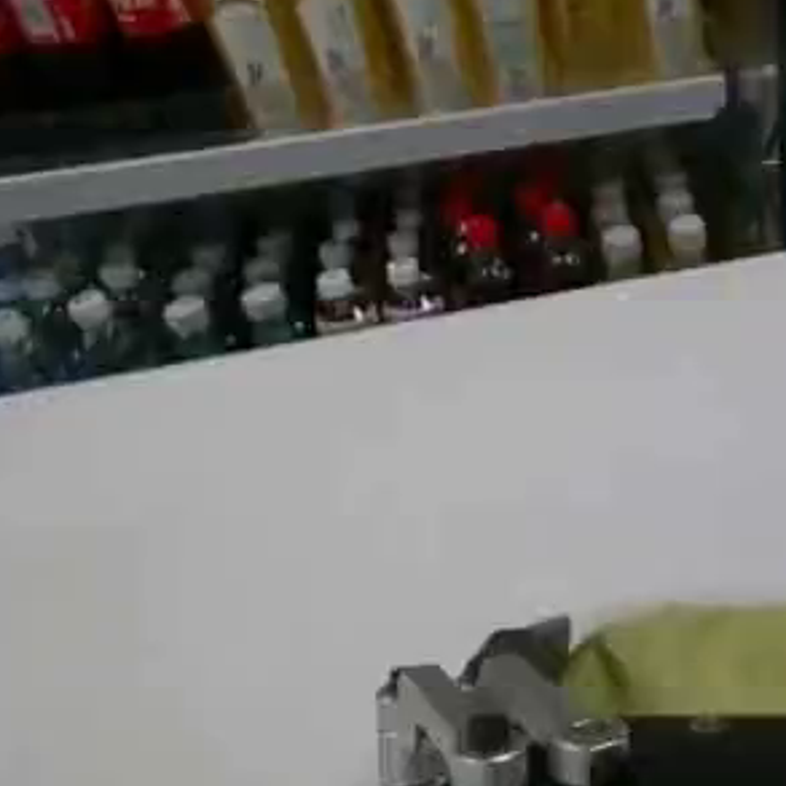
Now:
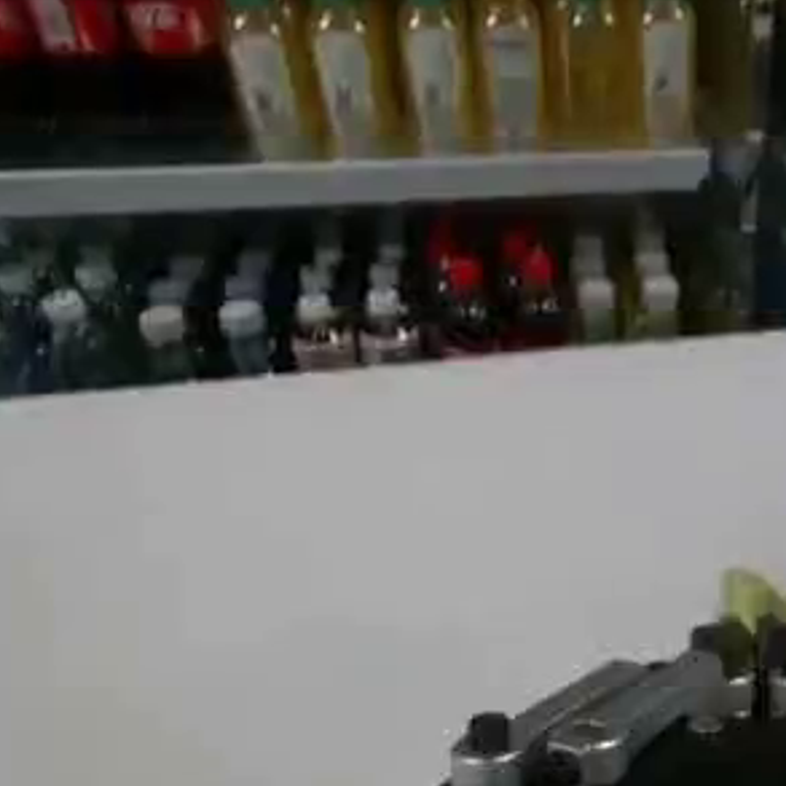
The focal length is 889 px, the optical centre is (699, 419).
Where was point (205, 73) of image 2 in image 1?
[195, 51]
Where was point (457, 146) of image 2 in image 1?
[458, 99]
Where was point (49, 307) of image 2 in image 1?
[76, 309]
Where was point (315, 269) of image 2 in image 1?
[333, 245]
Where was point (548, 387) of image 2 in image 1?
[543, 338]
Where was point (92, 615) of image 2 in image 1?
[51, 630]
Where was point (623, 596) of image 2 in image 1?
[625, 564]
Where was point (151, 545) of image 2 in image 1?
[117, 548]
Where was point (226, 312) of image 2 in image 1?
[248, 297]
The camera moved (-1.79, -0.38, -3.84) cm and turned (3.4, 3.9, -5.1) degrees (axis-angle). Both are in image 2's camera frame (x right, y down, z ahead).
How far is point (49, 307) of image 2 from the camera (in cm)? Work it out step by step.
In image 1: (76, 309)
Lens distortion: too large to triangulate
Depth by eye: about 83.7 cm
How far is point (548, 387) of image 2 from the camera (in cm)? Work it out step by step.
In image 1: (543, 338)
Lens distortion: small
Without the rotation = (543, 338) rotated by (-3.4, -3.9, 5.1) degrees = (486, 374)
Shift in x = 486 - 548 = -62 px
Pixels from centre = 486 - 699 = -213 px
Depth = (focal length * move right - pixels from centre * move ahead) / shift = (889 * (-1.79) - (-213) * (-3.84)) / (-62) = (-1591.31 - 817.92) / (-62) = -2409.23 / (-62) = 38.9 cm
